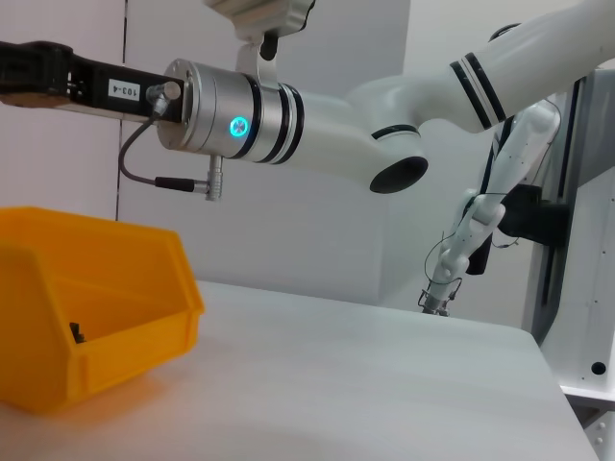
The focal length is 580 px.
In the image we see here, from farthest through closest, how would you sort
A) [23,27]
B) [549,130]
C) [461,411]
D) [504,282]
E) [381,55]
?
[504,282], [549,130], [381,55], [23,27], [461,411]

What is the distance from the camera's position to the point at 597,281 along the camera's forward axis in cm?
181.8

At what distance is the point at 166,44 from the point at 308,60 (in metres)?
0.204

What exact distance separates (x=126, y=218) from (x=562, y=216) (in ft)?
4.958

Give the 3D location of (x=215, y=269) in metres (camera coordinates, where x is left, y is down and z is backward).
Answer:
(0.124, 0.053, -0.851)

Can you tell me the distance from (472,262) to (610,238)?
0.415 meters

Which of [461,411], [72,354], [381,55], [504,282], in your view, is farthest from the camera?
[504,282]

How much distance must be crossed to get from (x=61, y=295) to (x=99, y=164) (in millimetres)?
321

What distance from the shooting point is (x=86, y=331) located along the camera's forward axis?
529 millimetres

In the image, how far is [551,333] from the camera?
187.5 cm

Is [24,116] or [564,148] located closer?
[24,116]

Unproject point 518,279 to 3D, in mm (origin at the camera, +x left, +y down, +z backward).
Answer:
(-878, 186, -2383)

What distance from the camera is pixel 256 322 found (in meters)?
0.668

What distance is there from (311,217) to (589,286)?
1353 mm

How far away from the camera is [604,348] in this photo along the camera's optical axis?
1837mm

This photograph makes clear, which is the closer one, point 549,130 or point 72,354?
point 72,354

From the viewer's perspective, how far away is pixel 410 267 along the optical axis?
8.093 ft

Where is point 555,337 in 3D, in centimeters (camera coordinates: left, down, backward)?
(-80.7, 33.2, -187.5)

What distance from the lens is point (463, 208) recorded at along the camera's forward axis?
78.75 inches

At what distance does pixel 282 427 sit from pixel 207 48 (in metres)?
0.571

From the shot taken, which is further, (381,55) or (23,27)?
(381,55)

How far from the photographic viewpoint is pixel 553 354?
1.879m

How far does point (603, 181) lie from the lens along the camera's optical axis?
70.17 inches
